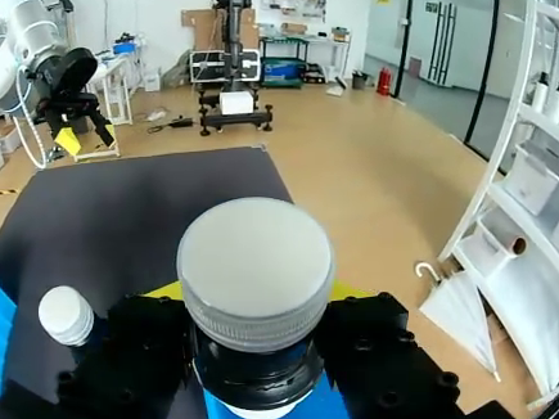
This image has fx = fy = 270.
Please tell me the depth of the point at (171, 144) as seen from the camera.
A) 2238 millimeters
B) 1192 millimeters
A)
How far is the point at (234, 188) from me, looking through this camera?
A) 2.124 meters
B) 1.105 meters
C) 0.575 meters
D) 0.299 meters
C)
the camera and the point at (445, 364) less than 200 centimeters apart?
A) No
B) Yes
B)
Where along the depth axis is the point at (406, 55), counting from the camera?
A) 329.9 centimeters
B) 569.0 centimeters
A)
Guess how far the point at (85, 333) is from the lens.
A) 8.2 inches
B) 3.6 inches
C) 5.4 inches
C)
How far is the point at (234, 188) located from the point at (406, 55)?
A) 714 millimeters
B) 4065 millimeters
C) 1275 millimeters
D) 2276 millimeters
B)
